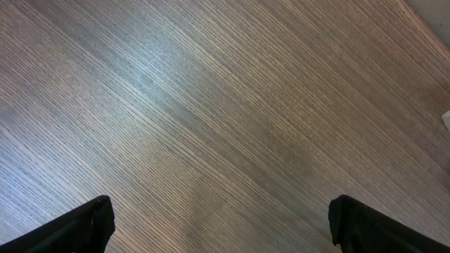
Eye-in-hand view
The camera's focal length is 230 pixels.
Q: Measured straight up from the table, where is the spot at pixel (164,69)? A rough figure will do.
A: Around 0 in.
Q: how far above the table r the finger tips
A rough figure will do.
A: Around 5 in.
